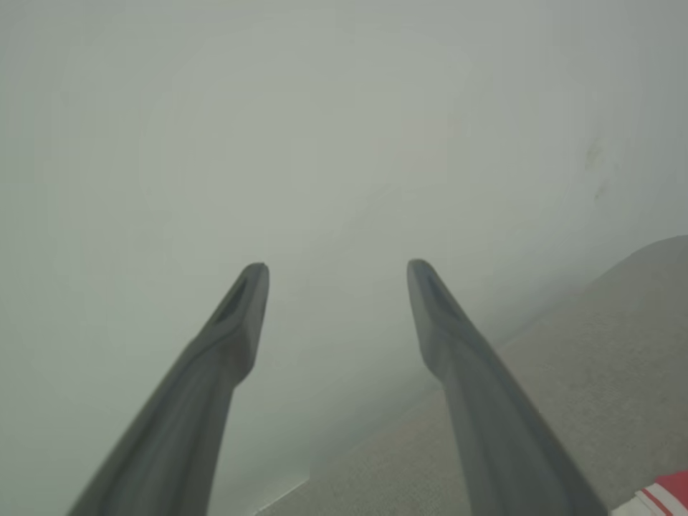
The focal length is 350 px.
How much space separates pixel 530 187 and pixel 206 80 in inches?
20.66

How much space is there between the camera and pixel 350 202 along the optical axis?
471 mm

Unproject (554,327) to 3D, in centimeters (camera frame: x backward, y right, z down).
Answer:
(-43.5, 26.7, 8.8)

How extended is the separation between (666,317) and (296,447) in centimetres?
51.7

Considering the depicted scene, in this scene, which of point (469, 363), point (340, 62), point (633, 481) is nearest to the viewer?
point (469, 363)

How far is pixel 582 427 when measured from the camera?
299 millimetres

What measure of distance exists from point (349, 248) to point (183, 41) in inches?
12.04

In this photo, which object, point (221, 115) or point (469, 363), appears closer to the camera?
point (469, 363)

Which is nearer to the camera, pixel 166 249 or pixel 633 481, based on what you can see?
pixel 633 481

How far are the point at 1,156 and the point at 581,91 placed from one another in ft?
2.684

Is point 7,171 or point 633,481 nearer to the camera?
point 633,481

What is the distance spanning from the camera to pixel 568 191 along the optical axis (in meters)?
0.630

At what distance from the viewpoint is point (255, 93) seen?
1.299ft

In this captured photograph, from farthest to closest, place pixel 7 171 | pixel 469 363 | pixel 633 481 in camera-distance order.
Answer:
1. pixel 7 171
2. pixel 633 481
3. pixel 469 363

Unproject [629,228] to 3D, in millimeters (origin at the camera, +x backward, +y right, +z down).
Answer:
(-736, 631, -64)

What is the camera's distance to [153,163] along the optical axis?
37.5 cm

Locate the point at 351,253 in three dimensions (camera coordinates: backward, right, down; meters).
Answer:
(-0.490, 0.010, -0.007)

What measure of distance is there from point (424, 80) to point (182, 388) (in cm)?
50.4

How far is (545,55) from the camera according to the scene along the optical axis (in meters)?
0.536

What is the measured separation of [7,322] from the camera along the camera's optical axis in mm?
359

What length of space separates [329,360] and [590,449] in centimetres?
33.0

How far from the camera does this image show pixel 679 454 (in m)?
0.251

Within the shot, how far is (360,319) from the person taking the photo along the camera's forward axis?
0.522m
